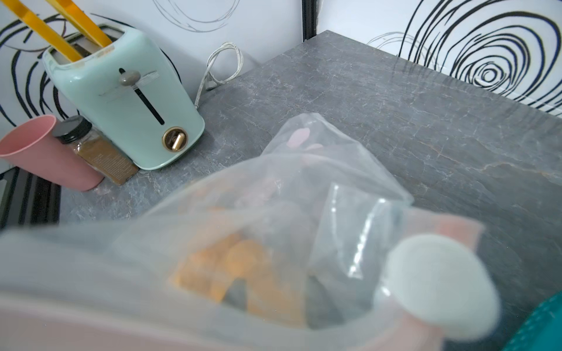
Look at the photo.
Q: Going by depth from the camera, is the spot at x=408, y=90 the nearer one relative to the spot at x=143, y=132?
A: No
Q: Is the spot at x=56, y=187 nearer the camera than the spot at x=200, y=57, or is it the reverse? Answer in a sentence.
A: The spot at x=56, y=187 is closer.
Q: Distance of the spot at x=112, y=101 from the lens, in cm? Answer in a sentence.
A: It's roughly 24.1cm from the lens.
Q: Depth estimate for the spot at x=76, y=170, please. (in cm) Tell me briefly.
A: Estimated at 30.7cm.
